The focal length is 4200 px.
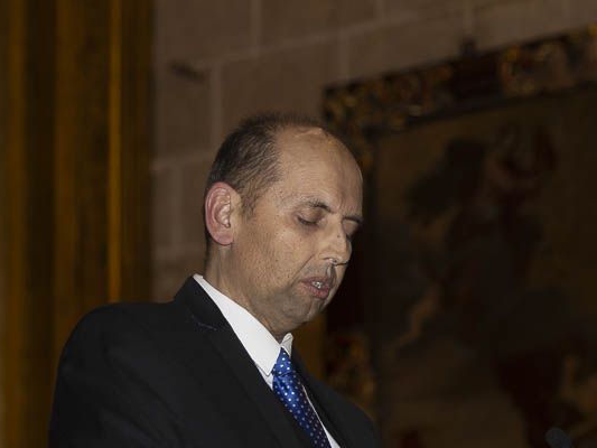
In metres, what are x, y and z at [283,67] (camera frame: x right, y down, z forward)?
(-0.06, -0.66, 17.87)

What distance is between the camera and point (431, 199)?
1671 cm

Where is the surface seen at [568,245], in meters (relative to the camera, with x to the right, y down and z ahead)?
(1.03, 0.08, 15.95)

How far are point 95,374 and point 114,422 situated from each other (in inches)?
8.4

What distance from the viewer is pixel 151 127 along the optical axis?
18.4m

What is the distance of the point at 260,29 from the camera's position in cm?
1805

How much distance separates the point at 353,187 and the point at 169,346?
575 mm

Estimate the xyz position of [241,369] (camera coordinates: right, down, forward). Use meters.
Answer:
(-0.09, 0.23, 6.72)

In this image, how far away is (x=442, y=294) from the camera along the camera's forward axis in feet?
54.0

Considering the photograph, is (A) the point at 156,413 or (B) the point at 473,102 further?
(B) the point at 473,102

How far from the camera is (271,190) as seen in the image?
23.1 ft

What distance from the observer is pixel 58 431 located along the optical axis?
21.4 feet

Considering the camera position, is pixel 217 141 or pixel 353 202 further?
pixel 217 141

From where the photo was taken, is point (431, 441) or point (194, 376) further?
point (431, 441)

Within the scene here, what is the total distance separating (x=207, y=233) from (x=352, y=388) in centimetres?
935

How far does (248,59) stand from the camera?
711 inches

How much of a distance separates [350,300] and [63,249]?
1171 mm

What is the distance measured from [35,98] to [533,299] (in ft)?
7.74

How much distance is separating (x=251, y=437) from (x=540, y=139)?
9838 mm

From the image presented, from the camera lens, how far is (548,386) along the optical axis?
15706 mm

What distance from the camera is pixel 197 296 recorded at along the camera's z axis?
7025mm
